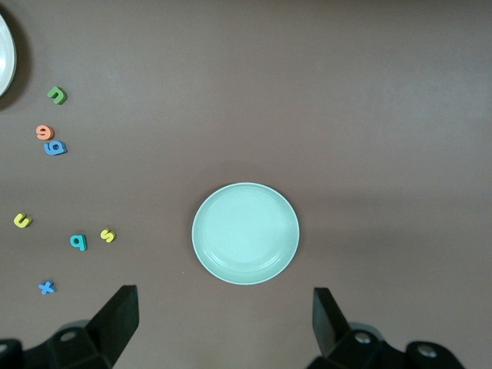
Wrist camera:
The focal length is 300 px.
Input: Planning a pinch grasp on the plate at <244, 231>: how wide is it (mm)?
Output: 196 mm
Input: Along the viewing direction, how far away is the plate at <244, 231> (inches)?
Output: 22.4 in
